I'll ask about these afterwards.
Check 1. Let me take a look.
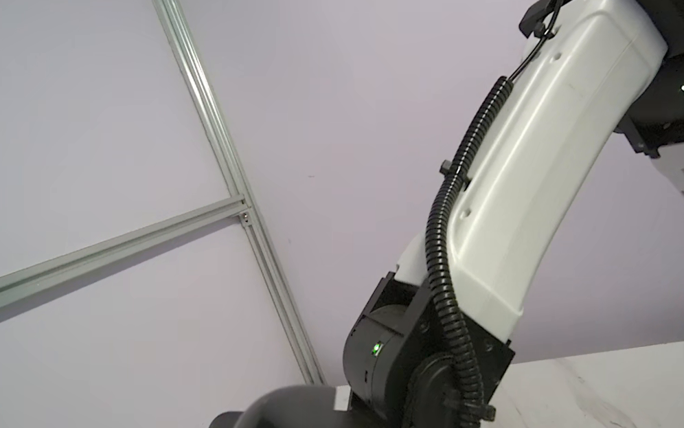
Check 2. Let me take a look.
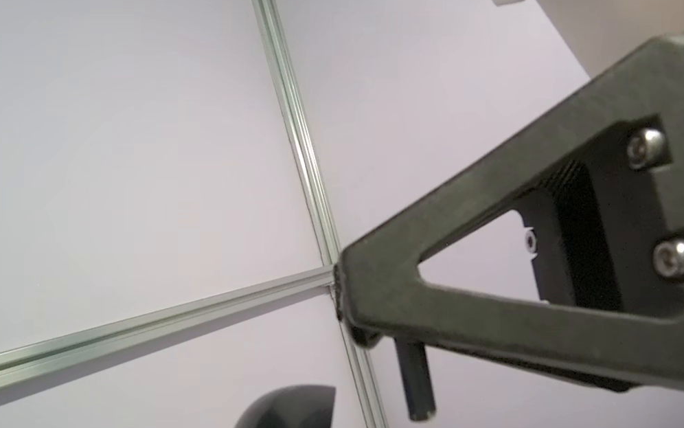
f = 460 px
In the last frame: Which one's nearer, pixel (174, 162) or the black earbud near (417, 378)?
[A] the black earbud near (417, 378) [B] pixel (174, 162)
A
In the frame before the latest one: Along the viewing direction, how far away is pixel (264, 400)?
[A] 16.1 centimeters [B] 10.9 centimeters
B
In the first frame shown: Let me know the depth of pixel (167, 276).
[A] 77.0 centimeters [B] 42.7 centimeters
A
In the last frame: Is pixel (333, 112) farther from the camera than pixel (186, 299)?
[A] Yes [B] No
A
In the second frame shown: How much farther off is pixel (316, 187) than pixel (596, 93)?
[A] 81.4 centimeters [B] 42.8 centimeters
A
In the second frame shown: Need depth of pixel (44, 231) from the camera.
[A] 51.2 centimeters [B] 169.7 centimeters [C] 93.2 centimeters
A
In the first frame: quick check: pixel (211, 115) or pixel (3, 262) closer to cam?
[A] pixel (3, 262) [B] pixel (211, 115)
A
